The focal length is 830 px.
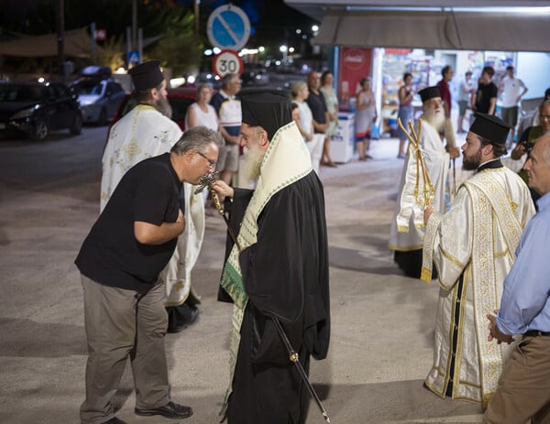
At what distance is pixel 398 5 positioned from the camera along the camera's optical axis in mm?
13375

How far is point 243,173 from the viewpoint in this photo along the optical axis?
16.2 feet

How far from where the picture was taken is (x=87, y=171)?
16.1 meters

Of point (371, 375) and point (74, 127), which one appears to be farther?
point (74, 127)

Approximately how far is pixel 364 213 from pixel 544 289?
8.40m

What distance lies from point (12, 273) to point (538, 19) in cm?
936

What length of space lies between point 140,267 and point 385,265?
16.4 feet

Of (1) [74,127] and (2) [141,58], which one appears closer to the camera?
(1) [74,127]

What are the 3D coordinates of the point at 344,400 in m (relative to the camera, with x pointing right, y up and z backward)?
(0.47, -1.29, -5.66)

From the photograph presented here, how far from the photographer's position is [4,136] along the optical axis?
21.9 metres

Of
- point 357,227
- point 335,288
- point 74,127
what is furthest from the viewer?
point 74,127

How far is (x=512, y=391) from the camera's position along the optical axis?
13.1 ft

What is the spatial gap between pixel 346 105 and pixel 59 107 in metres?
8.10

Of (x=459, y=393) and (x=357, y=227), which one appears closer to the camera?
(x=459, y=393)

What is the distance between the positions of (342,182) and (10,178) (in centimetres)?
599

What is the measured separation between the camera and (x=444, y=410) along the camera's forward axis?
5488 mm

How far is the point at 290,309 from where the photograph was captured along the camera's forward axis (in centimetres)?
439

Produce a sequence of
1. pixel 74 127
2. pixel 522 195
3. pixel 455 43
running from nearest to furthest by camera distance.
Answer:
pixel 522 195
pixel 455 43
pixel 74 127

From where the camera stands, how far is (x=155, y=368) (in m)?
5.21

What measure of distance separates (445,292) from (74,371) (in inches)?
107

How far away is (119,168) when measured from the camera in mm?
6516

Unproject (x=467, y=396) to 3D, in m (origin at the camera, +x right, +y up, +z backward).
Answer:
(1.28, -1.22, -5.52)

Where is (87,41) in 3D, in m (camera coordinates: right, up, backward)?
(-9.30, 8.46, -41.28)
